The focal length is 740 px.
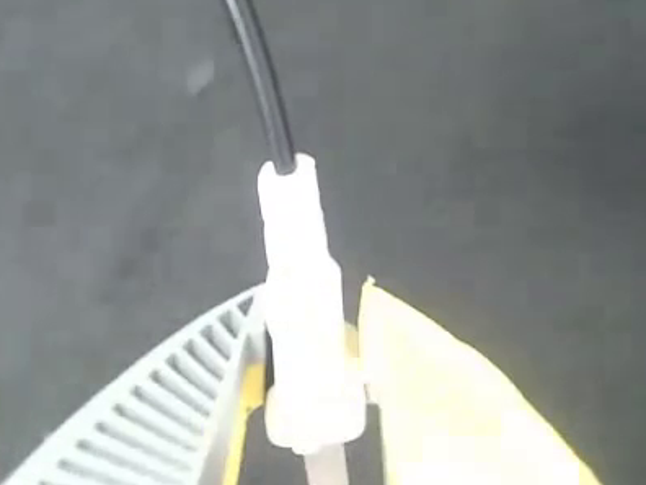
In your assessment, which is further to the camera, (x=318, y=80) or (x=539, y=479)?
(x=318, y=80)

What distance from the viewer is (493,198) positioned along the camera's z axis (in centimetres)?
25.6

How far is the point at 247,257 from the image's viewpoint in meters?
0.263

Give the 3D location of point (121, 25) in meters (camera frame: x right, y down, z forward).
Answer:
(-0.069, -0.074, 0.251)

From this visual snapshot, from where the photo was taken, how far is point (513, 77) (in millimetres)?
247

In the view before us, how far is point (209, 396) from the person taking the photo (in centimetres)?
10.3

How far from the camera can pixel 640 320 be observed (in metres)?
0.262

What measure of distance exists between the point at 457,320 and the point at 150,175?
0.392ft

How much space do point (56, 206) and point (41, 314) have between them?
4.0cm

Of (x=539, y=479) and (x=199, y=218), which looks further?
(x=199, y=218)

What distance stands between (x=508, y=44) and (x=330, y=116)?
0.064 meters

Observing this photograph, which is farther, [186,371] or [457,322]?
[457,322]

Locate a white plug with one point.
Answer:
[289,218]

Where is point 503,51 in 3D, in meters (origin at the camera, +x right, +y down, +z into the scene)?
(0.061, -0.064, 0.246)

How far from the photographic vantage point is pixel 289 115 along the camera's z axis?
25.3cm

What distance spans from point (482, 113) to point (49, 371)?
17.9cm

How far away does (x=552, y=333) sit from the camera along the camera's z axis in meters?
0.264

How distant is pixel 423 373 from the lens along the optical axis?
10.9cm

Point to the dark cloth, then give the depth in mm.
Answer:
[606,56], 244 mm
